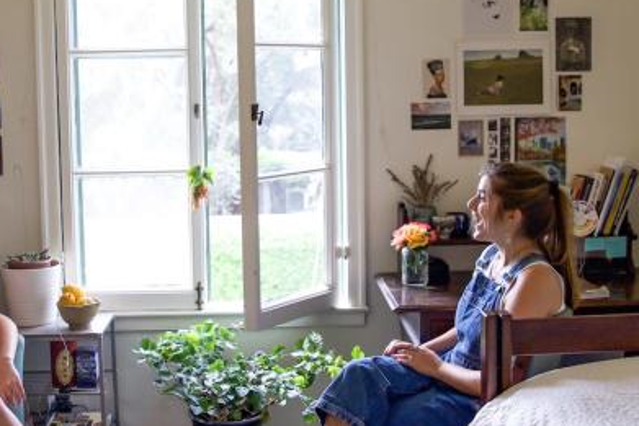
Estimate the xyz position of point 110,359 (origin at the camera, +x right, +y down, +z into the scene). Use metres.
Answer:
(-0.78, 0.55, 3.60)

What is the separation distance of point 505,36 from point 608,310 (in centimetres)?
105

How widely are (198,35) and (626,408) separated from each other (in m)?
2.09

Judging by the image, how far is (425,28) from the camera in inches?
141

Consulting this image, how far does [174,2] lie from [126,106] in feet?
1.40

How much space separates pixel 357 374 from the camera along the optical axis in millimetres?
2708

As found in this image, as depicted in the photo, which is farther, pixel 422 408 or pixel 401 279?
pixel 401 279

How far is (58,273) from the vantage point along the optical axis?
11.1 ft

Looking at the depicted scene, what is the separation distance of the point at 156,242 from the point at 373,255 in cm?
82

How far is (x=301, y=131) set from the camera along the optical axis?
11.4 ft

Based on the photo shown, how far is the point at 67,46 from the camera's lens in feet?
11.5

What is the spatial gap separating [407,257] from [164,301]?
0.95 meters

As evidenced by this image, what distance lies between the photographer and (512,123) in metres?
3.62

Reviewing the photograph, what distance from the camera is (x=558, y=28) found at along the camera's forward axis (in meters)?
3.60

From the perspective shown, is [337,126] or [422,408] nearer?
[422,408]

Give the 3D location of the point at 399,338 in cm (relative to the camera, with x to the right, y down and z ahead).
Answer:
(30, 47, 372)

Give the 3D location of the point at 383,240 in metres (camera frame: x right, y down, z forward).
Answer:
(0.23, 0.10, 3.67)

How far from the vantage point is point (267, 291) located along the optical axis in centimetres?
342

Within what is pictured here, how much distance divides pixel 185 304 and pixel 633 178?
1679 mm

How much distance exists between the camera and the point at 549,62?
11.8 feet
